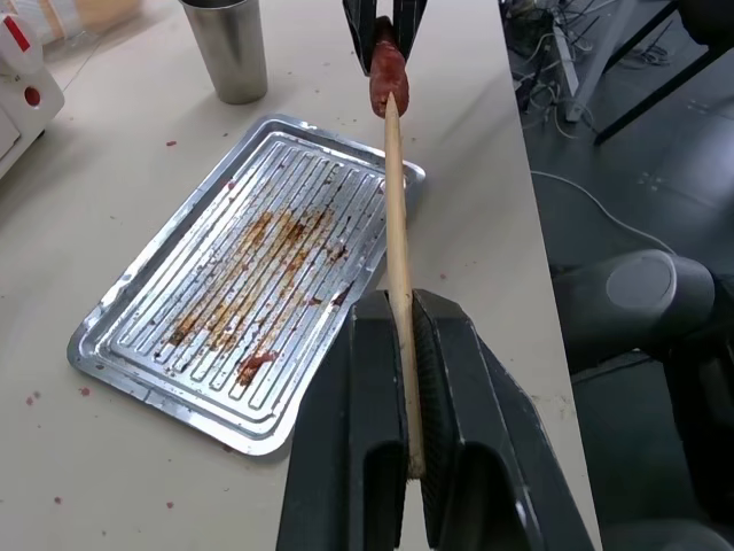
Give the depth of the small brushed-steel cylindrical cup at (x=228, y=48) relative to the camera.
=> 33.9 cm.
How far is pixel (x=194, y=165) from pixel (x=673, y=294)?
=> 40.2 cm.
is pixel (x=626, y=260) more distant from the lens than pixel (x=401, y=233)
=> Yes.
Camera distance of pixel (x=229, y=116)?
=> 36.8 cm.
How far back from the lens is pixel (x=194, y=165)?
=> 33.5 cm.
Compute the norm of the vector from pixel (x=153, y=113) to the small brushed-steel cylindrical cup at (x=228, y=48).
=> 8.8 cm.
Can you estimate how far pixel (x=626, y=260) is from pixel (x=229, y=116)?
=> 37.2 cm.
